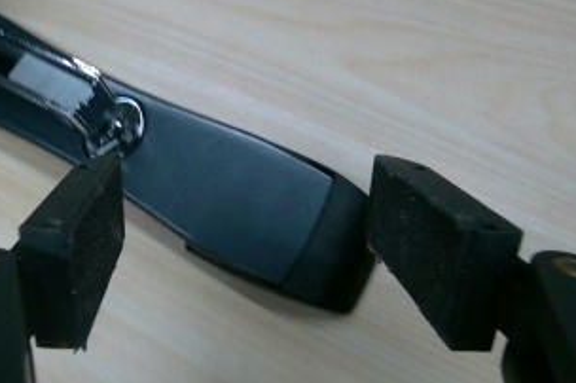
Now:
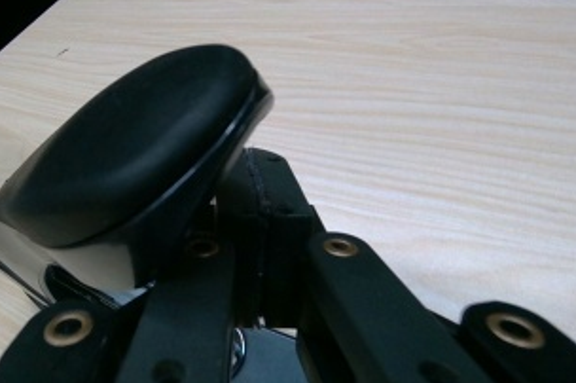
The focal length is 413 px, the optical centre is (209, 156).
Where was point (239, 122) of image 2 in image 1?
moved
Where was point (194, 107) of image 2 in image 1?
moved
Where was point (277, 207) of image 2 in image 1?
on the gripper
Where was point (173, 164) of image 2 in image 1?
moved
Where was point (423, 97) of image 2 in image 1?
out of view
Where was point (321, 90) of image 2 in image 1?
out of view
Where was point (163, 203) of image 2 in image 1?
moved
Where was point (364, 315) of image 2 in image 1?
on the gripper
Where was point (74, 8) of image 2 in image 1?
out of view
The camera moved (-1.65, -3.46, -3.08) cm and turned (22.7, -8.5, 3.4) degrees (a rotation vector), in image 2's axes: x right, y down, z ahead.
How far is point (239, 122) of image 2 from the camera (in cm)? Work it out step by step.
Same point in image 1: it moved, so can't triangulate
Depth ≈ 6.6 cm
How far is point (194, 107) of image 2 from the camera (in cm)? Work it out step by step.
Same point in image 1: it moved, so can't triangulate
Depth ≈ 6.4 cm
